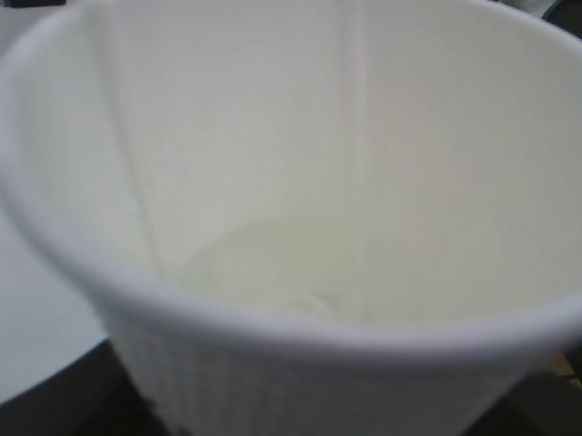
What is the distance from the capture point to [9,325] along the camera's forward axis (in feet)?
0.912

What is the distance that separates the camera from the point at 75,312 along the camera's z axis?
0.948 feet

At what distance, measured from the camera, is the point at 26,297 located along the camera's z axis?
29.6 cm

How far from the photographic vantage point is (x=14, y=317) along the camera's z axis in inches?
11.14

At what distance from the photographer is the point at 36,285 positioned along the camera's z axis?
0.999 feet

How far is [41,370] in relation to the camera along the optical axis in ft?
0.836

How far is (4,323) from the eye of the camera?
279 millimetres

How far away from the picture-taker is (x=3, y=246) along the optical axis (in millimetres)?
335
